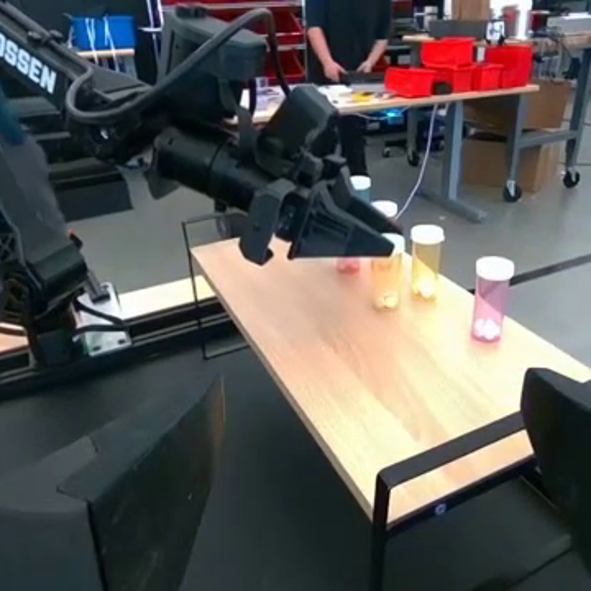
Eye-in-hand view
remaining stroke from the fingertips to the translucent pink bottle at (494,270) (cm) ... 27.2
the translucent pink bottle at (494,270) horizontal side vs hand ... right
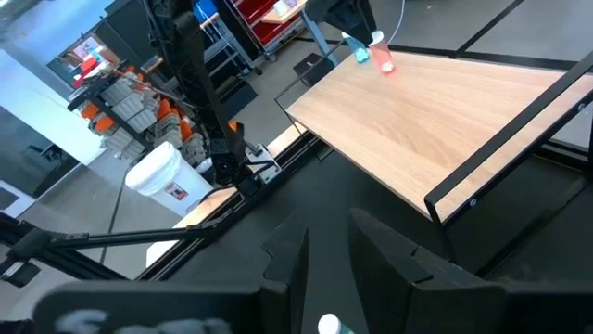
remaining stroke from the fingertips to the pink bottle (cm) ... 38.9
the pink bottle horizontal side vs hand ... right
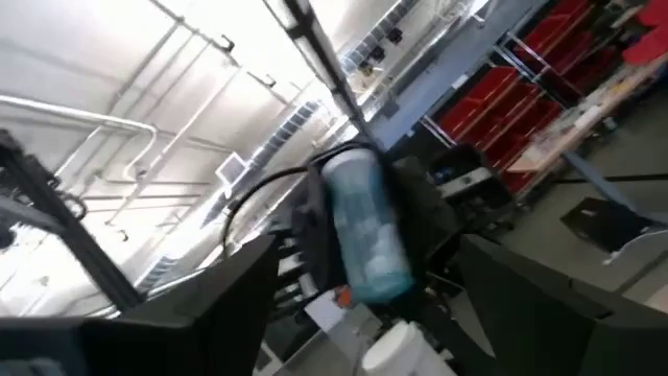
remaining stroke from the fingertips to the bottle (cm) ... 5.3
